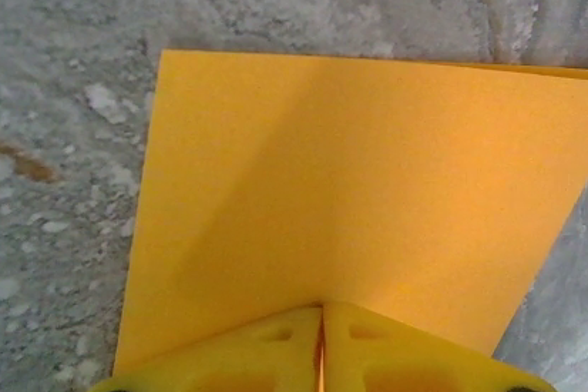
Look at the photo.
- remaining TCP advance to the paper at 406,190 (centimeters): 0.6
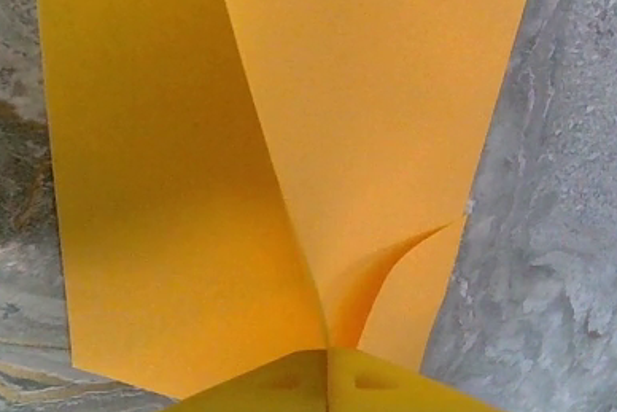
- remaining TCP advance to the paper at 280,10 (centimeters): 2.6
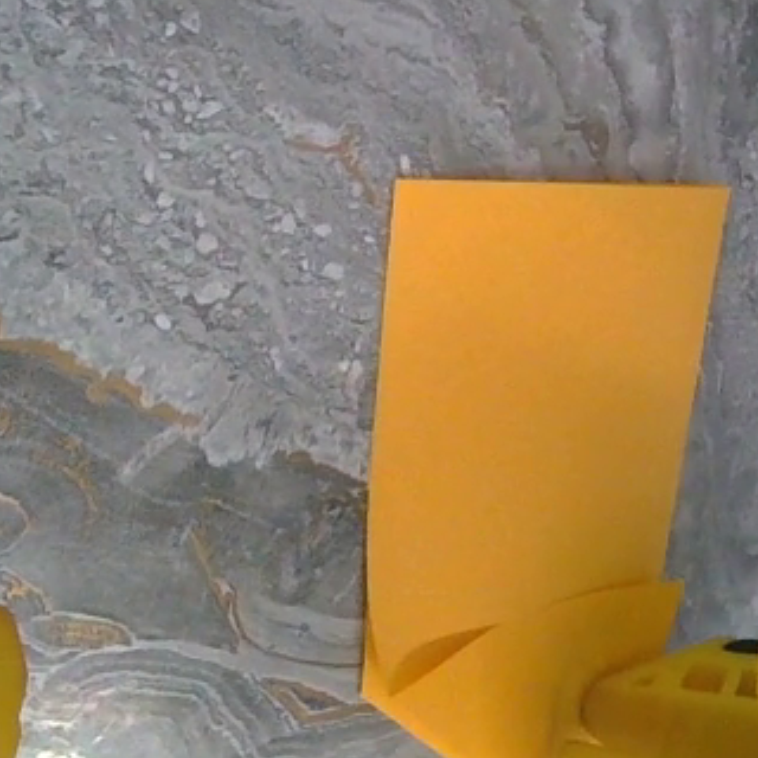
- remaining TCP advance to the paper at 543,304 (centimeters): 10.3
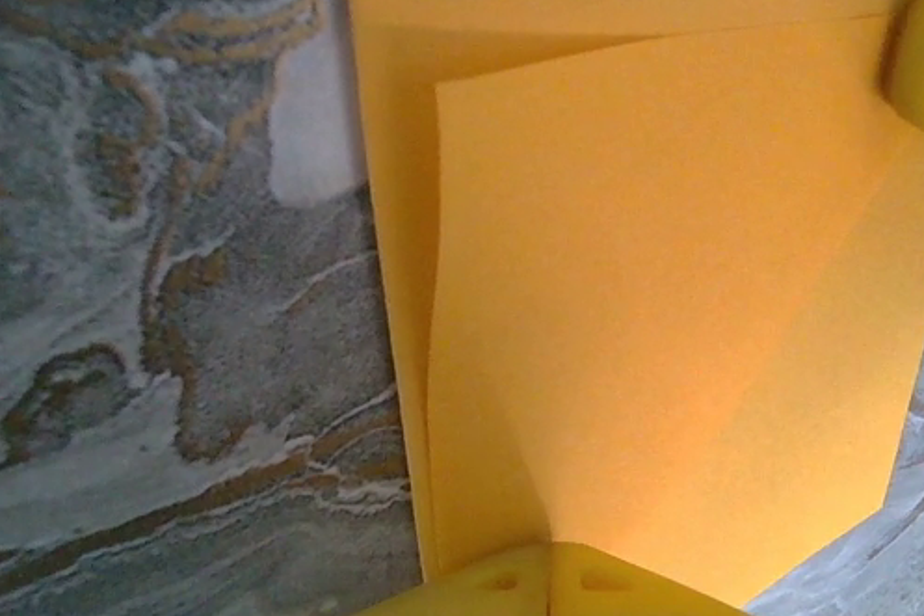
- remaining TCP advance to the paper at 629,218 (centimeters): 0.8
